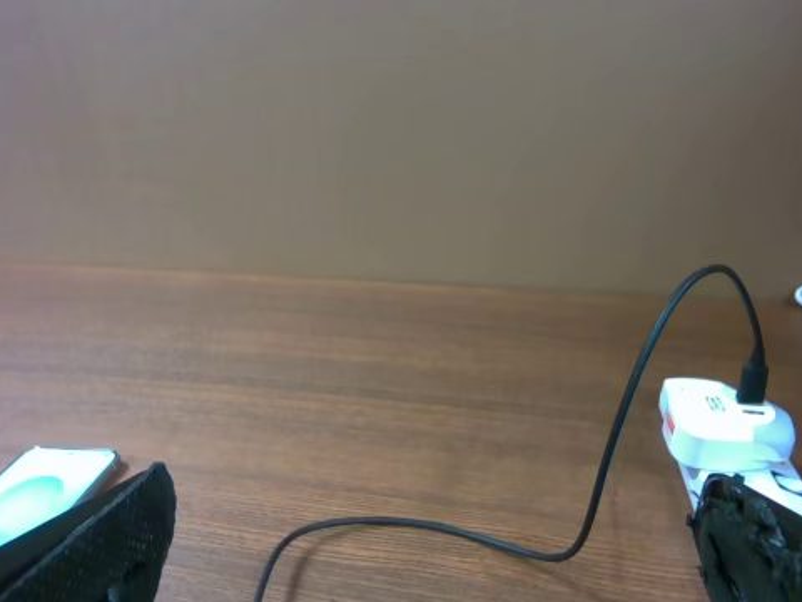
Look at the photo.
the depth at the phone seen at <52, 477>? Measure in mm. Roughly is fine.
About 345 mm.
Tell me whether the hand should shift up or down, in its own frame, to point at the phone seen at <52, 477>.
It's down in the gripper's frame.
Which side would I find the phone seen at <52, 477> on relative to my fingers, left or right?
Should be left.
